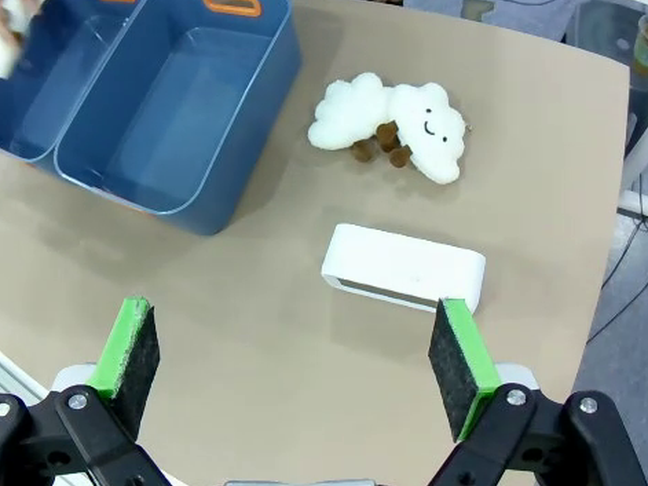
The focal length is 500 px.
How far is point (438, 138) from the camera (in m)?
0.47
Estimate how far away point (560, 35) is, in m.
1.48
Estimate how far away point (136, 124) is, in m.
0.62
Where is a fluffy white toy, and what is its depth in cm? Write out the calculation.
Pixel: (352, 108)
Opposite edges: (315, 121), (388, 101)
Span in pixels = sqrt((388 - 315)^2 + (121 - 101)^2) = 76 px
Real span: about 7.9 cm
Distance from the camera = focal length * real span / span in pixels = 500 * 7.9 / 76 = 52.0 cm
